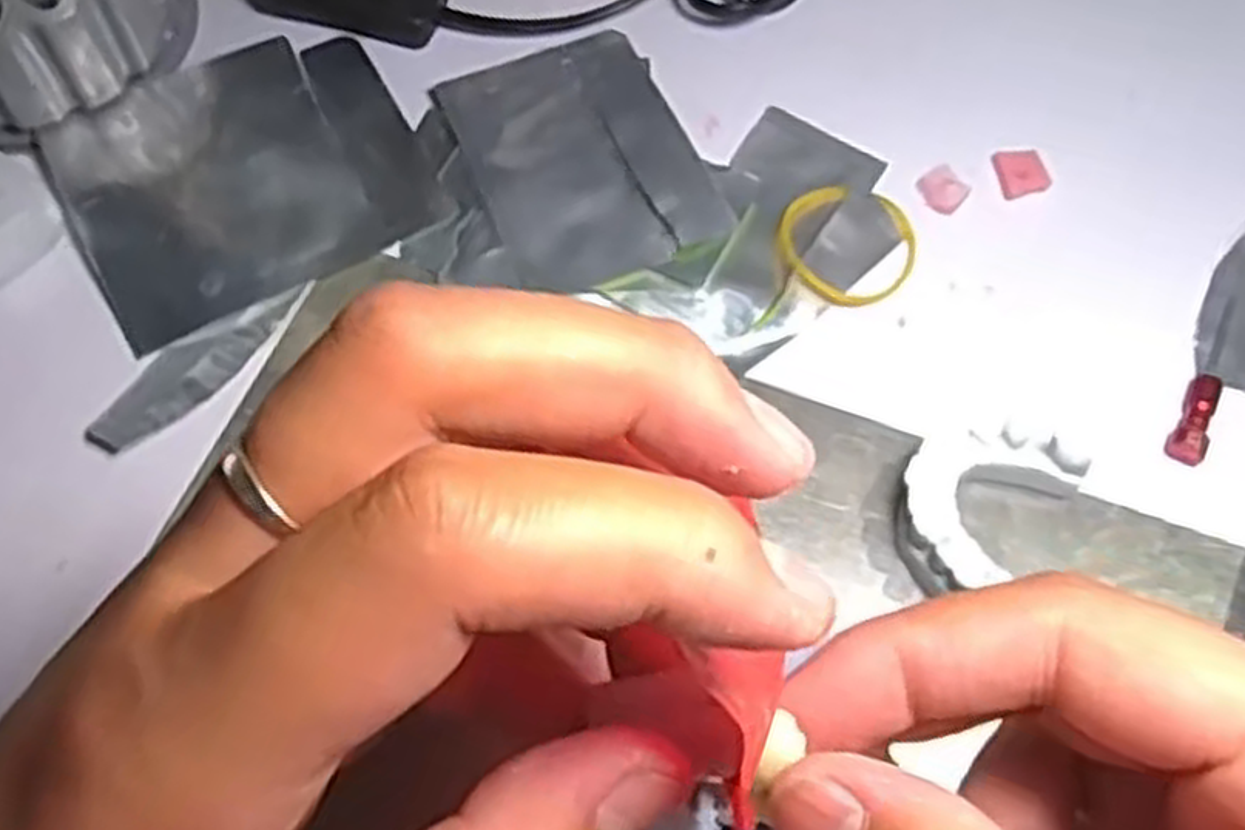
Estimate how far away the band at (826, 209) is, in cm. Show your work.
Opposite edges: (774, 247), (917, 247)
Physical size ≈ 4.3 cm
Apparent size = 917 - 774 = 143 px
Focal length ≈ 1140 px
Distance from the camera = focal length · physical size / apparent size = 1140 · 4.3 / 143 = 34.3 cm
